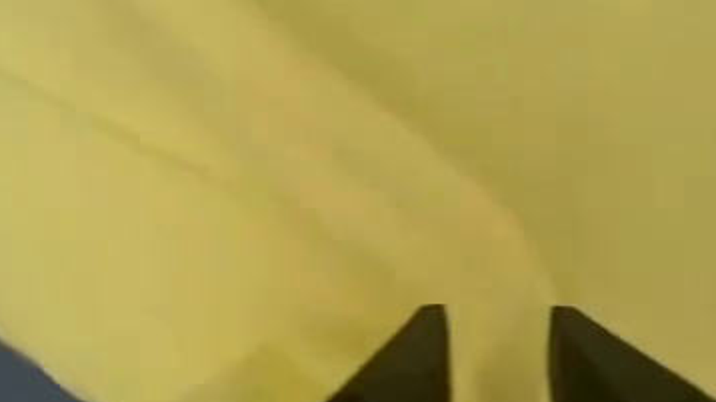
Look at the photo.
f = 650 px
How much more depth does the surface at 111,49 have than the surface at 697,329? (Unit: metres) -> ~0.047 m
how far away is the surface at 251,179 from the camera in this shot
(Unit: metres) -> ~0.183 m
For this image, determine the depth of the surface at 385,99. (Unit: metres) -> ~0.168 m
Estimate the true distance between the yellow cloth @ 489,265 and the surface at 117,135. (Unit: metres) -> ~0.113 m
Tell me which of the yellow cloth @ 489,265 and the surface at 233,189 sits nearer to the lens. -> the yellow cloth @ 489,265
